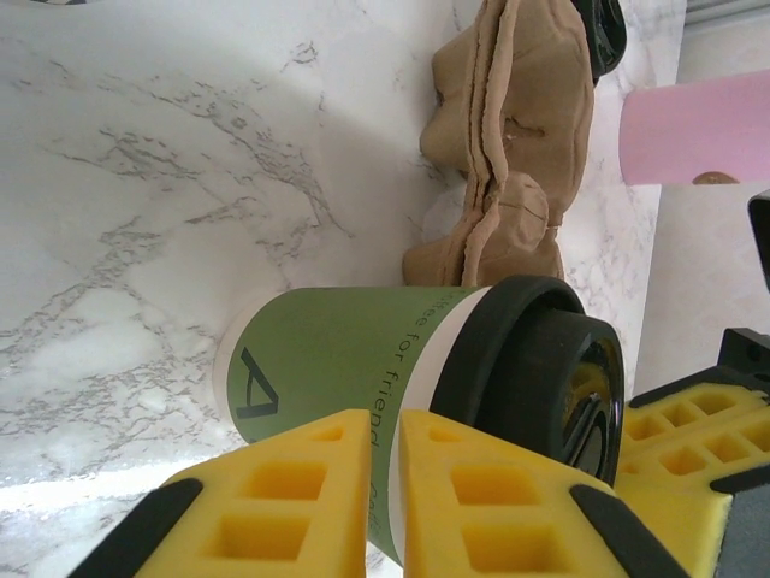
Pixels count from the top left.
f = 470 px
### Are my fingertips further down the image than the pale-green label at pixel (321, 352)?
Yes.

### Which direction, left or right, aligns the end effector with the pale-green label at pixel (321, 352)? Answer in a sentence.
Compared with the jaws, the pale-green label at pixel (321, 352) is off to the left.

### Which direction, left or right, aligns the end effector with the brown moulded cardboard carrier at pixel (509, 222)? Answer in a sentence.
Compared with the jaws, the brown moulded cardboard carrier at pixel (509, 222) is off to the right.

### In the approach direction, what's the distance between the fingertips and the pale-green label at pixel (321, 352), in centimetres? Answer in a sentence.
The approach depth from the fingertips to the pale-green label at pixel (321, 352) is about 4.3 cm.

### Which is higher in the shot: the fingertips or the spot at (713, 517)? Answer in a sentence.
In the shot, the fingertips appear higher than the spot at (713, 517).

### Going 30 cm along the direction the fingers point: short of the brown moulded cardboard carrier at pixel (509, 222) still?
no

